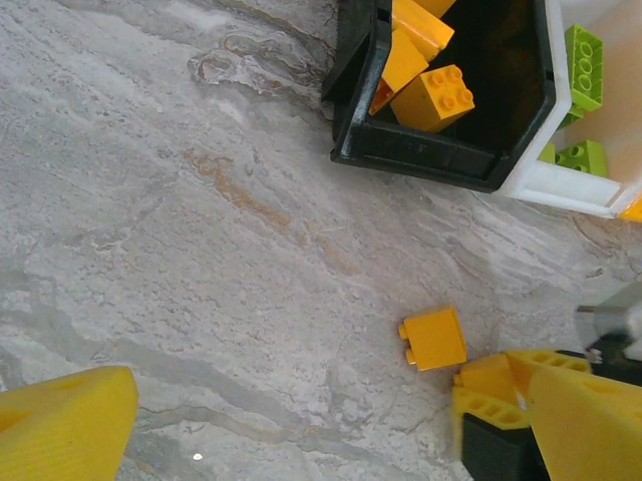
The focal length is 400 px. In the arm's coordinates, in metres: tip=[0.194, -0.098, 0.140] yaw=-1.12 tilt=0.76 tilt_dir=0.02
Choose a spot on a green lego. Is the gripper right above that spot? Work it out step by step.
Green lego: pixel (585, 52)
Spot straight below the gripper: (240, 358)
Error right in the image ≈ 0.251 m
Error up in the image ≈ 0.230 m
Image right, in the arm's axes = (cos(yaw), sin(yaw)) = (cos(-1.12), sin(-1.12)) = (0.436, -0.900)
Image up, in the arm's axes = (-sin(yaw), cos(yaw)) = (0.900, 0.436)
Move = error right * image right + error up * image up = 0.251 * (0.436, -0.900) + 0.230 * (0.900, 0.436) = (0.316, -0.126) m
Target = tip + move = (0.194, -0.098) + (0.316, -0.126) = (0.510, -0.224) m
Distance to move = sqrt(0.316^2 + (-0.126)^2) = 0.340 m
Lined up (within 0.02 m)? 0.340 >= 0.02, so no
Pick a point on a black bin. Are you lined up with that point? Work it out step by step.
Black bin: pixel (500, 49)
Spot straight below the gripper: (240, 358)
Error right in the image ≈ 0.150 m
Error up in the image ≈ 0.195 m
Image right, in the arm's axes = (cos(yaw), sin(yaw)) = (cos(-1.12), sin(-1.12)) = (0.436, -0.900)
Image up, in the arm's axes = (-sin(yaw), cos(yaw)) = (0.900, 0.436)
Move = error right * image right + error up * image up = 0.150 * (0.436, -0.900) + 0.195 * (0.900, 0.436) = (0.241, -0.050) m
Target = tip + move = (0.194, -0.098) + (0.241, -0.050) = (0.435, -0.148) m
Distance to move = sqrt(0.241^2 + (-0.050)^2) = 0.246 m
Lined up (within 0.02 m)? 0.246 >= 0.02, so no
